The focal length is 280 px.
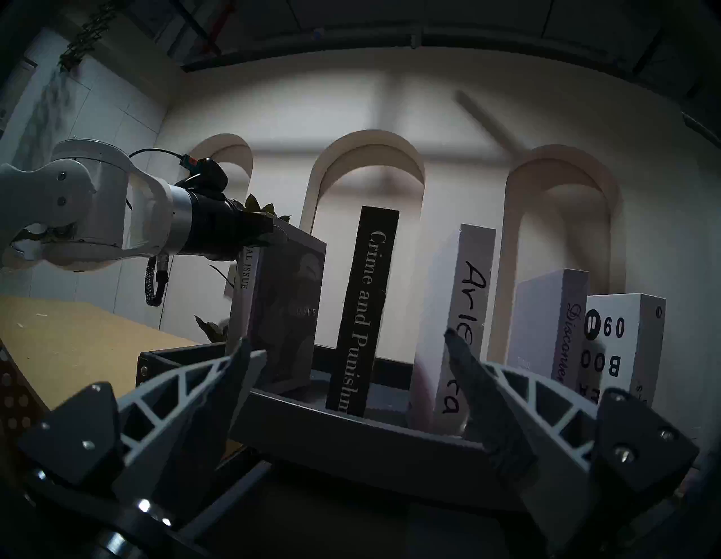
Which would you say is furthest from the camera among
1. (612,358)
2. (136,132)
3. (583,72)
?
(136,132)

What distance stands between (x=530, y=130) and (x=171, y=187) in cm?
207.6

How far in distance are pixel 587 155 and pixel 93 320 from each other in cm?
271.9

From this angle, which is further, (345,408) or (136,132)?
(136,132)

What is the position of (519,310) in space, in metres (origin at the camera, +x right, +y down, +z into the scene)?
(0.251, 0.045, 0.407)

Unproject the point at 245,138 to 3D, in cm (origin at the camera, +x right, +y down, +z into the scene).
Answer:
(-89.4, -113.8, 207.6)

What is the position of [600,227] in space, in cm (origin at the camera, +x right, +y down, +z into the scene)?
(162.7, -35.6, 159.3)

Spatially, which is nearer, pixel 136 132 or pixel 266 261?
pixel 266 261

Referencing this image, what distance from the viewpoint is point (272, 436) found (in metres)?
0.265

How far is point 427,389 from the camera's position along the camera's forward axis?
0.316 metres

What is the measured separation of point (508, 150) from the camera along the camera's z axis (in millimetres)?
1616

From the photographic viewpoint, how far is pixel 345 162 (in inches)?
81.39

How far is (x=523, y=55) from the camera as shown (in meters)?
1.664

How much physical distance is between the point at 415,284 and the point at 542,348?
1.347 m

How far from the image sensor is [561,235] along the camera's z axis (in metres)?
1.655

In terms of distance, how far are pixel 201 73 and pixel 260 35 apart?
2.096 m

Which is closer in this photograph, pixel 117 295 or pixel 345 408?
pixel 345 408

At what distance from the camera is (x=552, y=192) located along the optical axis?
66.91 inches

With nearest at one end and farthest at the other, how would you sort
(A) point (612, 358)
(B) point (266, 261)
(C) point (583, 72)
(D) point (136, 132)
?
(A) point (612, 358), (B) point (266, 261), (C) point (583, 72), (D) point (136, 132)

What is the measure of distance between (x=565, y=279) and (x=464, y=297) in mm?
114

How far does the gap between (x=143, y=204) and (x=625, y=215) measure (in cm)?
220.9

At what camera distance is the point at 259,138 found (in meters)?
2.044

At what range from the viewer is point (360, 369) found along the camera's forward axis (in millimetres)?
274
